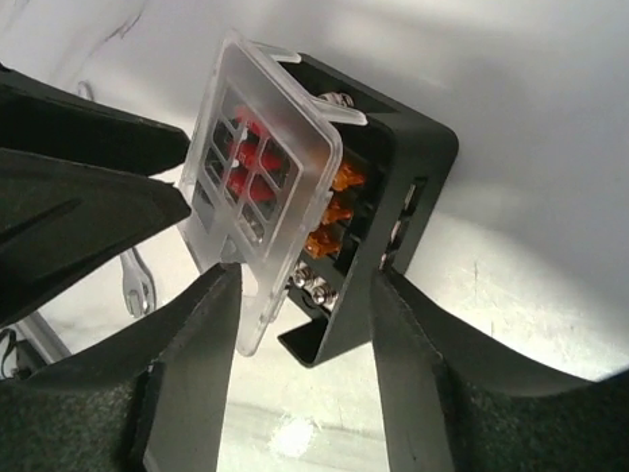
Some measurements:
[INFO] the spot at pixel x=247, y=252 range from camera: 18.4 centimetres
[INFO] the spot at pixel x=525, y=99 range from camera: 14.7 centimetres
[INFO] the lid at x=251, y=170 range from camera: 17.7 centimetres
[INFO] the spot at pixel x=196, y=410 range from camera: 9.8 centimetres
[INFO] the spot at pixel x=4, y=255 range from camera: 17.6 centimetres
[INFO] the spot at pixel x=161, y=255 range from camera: 31.7 centimetres
